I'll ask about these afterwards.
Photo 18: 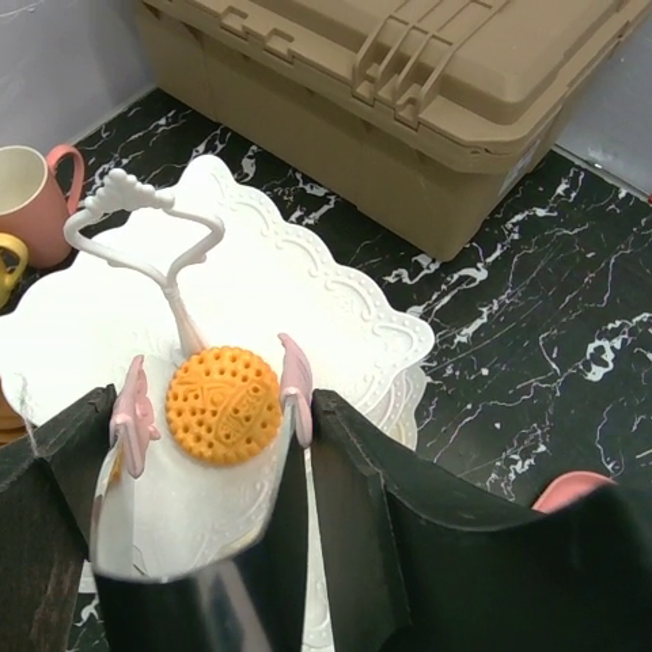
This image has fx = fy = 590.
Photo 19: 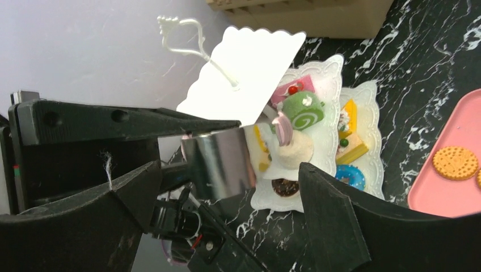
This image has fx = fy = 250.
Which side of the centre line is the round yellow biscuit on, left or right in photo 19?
right
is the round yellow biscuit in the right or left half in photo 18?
left
